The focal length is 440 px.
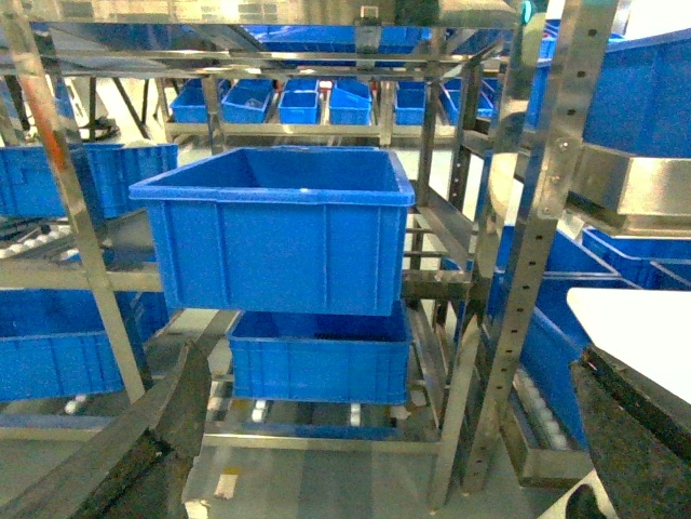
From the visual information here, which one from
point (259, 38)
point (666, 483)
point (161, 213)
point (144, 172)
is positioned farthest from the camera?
point (144, 172)

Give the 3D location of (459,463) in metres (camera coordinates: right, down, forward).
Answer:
(0.275, 0.512, 1.135)

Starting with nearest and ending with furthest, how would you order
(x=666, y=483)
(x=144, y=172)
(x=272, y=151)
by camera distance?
(x=666, y=483)
(x=272, y=151)
(x=144, y=172)

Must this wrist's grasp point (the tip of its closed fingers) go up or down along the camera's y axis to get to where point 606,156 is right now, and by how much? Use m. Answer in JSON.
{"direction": "up", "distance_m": 0.172}

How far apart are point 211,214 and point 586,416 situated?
1.662 ft

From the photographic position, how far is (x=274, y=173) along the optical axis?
968 mm

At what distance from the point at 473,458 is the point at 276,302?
71.9cm

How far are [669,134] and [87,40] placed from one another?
91.5cm

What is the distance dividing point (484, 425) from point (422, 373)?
0.843 feet

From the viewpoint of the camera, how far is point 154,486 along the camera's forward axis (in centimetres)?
8.1

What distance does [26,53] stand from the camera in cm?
59.1

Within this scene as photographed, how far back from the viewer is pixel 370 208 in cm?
52.4

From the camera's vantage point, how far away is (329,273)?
0.562m

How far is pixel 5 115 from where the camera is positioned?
1.283m

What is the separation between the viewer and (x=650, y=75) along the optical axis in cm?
60.9

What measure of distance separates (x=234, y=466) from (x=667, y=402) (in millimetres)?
1275

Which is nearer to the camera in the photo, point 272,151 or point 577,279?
point 272,151

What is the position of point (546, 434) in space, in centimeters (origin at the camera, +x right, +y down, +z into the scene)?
(39.3, 34.0, 88.4)

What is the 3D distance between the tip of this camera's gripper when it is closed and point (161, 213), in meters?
0.513

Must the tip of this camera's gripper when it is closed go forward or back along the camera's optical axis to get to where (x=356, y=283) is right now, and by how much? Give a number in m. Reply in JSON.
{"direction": "forward", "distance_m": 0.466}

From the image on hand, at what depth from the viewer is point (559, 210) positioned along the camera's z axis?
2.278 ft

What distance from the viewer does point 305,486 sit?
3.720ft

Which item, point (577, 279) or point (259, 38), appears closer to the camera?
point (259, 38)

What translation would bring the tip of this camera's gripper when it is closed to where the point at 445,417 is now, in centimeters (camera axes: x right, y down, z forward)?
(18.0, 29.0, 80.5)

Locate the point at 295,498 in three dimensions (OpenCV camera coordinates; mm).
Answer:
(-152, 589, 1102)

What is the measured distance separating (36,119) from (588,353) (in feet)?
2.554
